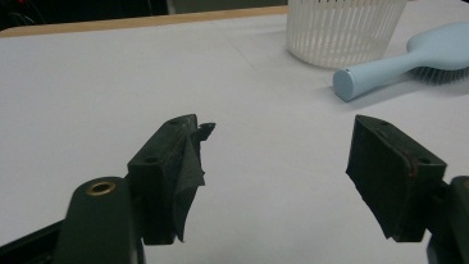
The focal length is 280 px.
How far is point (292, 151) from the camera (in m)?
0.21
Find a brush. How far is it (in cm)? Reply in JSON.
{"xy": [450, 51], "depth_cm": 28.7}
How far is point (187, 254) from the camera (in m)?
0.15
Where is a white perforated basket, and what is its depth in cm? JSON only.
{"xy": [340, 30], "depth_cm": 28.0}
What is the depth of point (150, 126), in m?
0.23
